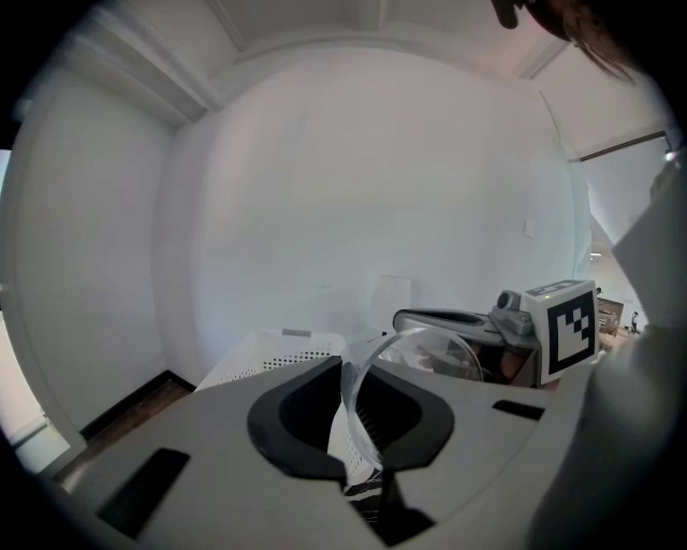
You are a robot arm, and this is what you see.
camera range to the point at (281, 133) - 23.1 inches
the point at (289, 171) depth (from camera) - 24.2 inches
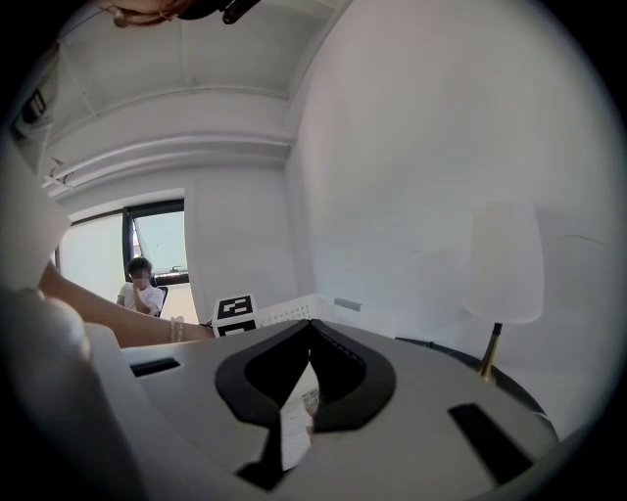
camera range to the point at (209, 212) - 47.8 inches
the point at (422, 146) depth (from camera) - 12.6 inches
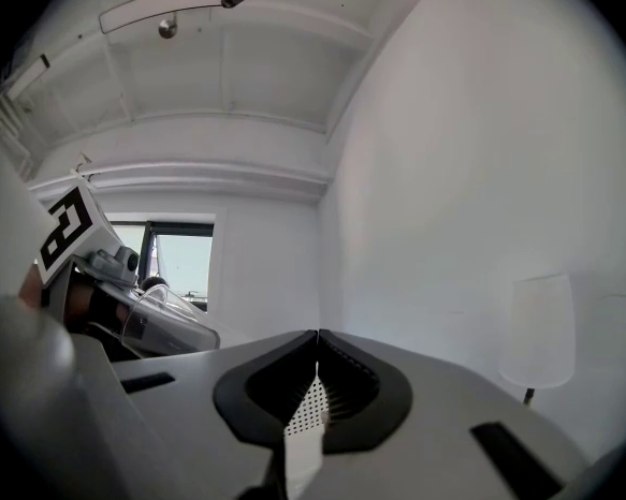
camera range to the point at (205, 216) - 57.3 inches
the point at (468, 300) depth (from camera) - 13.1 inches
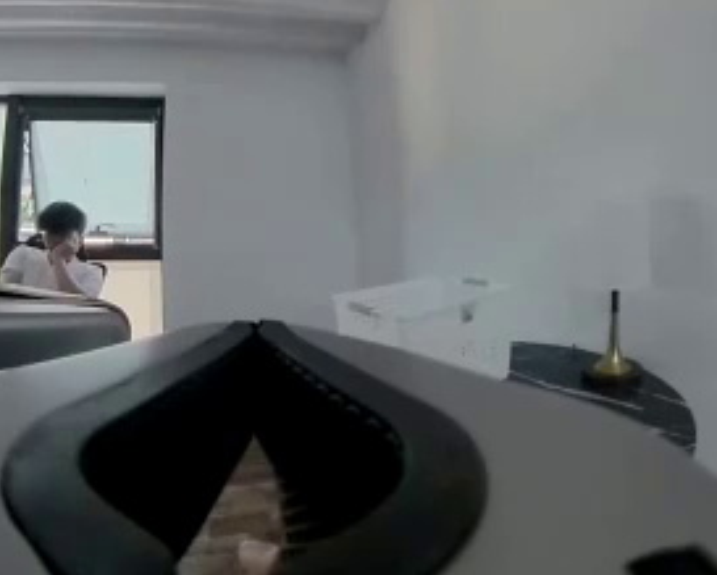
camera range to the point at (442, 132) - 55.7 inches
the point at (347, 271) depth (from camera) - 89.1 inches
